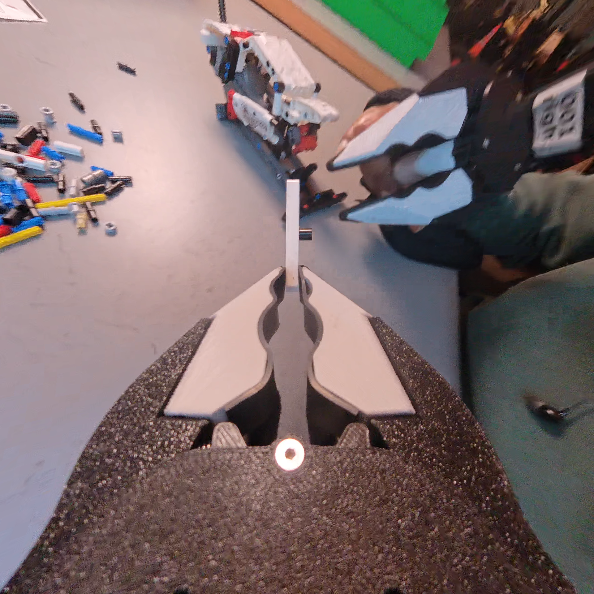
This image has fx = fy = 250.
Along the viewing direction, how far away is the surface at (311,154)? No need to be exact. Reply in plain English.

The surface at (311,154) is at a depth of 13 in.

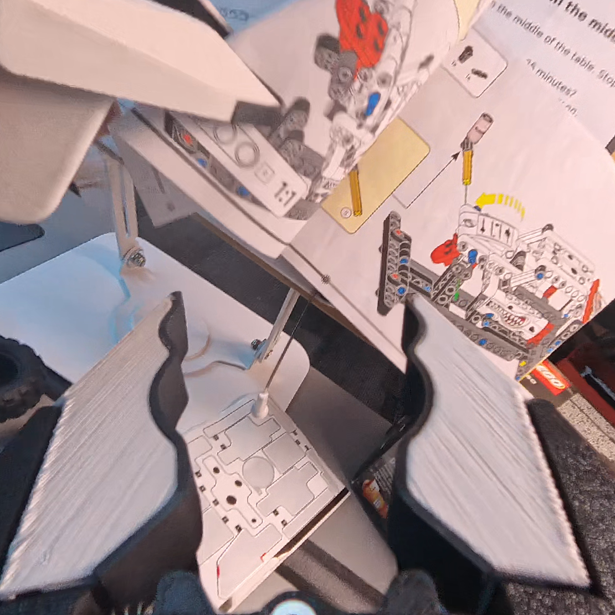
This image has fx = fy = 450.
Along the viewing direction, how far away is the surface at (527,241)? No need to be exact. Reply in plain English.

The surface at (527,241) is at a depth of 8 in.

